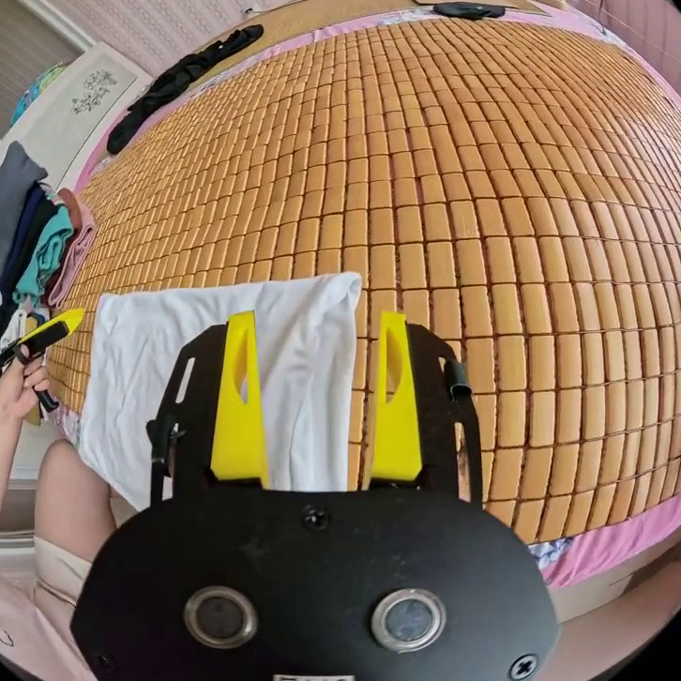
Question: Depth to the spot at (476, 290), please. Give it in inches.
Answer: About 7.0 inches.

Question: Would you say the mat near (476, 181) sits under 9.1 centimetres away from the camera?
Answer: Nope.

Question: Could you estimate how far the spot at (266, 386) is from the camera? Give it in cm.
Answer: About 20.8 centimetres.

